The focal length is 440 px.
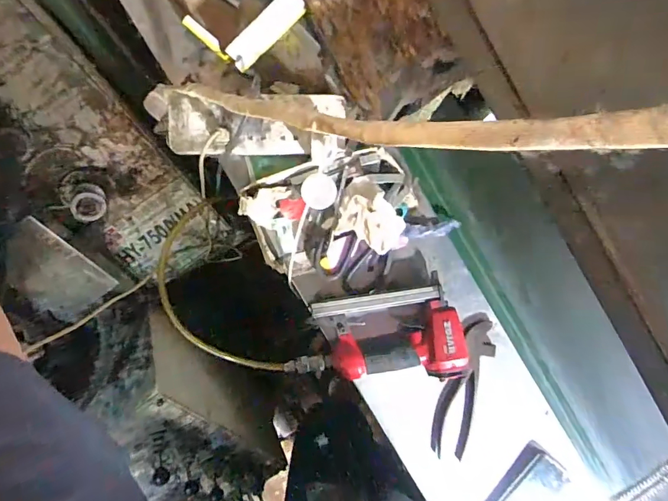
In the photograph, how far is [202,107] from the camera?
523 millimetres

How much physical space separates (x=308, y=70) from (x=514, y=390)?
1.723ft

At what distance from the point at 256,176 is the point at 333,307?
0.193 meters

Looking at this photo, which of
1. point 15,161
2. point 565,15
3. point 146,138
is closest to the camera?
point 565,15

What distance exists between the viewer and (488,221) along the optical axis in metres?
0.606

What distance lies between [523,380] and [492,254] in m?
0.178

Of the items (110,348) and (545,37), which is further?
(110,348)

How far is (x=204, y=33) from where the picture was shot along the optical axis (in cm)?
51.0

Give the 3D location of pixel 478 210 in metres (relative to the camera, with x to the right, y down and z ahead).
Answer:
(0.200, -0.055, 0.607)

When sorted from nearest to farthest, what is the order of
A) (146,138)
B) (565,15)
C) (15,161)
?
(565,15) → (15,161) → (146,138)

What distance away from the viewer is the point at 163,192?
24.62 inches

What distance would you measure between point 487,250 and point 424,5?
38.0 cm

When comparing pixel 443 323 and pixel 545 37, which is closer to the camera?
pixel 545 37

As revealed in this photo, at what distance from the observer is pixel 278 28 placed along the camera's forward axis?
0.535m

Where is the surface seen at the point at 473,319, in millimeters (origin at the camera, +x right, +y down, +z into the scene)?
(186, 92, 583)

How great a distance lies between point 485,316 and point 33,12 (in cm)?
62.4

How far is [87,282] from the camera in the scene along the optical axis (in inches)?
23.40

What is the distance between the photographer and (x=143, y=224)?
63.6 cm

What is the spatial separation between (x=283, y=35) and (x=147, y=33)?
165mm

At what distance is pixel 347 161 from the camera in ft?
1.833

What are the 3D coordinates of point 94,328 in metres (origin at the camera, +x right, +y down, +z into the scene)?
(-0.313, 0.102, 0.583)

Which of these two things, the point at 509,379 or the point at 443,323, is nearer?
the point at 443,323

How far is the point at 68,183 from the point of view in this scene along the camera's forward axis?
557 mm
